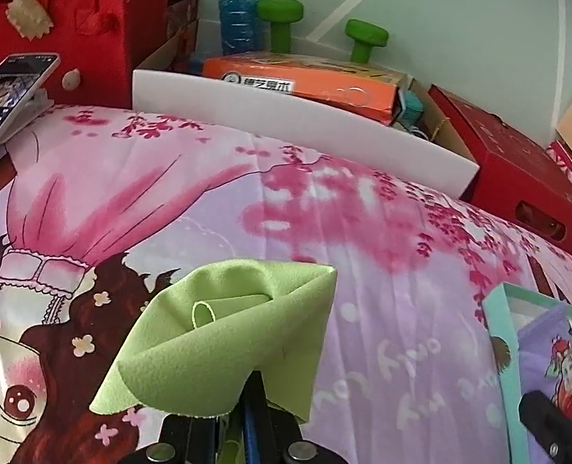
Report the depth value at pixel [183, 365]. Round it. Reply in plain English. Somewhere near 8 cm.
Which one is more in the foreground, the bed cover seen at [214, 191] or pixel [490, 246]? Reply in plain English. The bed cover seen at [214, 191] sits closer.
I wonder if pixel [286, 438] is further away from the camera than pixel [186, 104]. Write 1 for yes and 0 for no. 0
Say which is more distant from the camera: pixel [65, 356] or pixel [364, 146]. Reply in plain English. Pixel [364, 146] sits farther back.
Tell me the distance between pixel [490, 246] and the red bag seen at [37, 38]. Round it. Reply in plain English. Estimated: 55 cm.
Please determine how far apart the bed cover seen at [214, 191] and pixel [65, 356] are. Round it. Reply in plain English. Straight line: 16 cm.
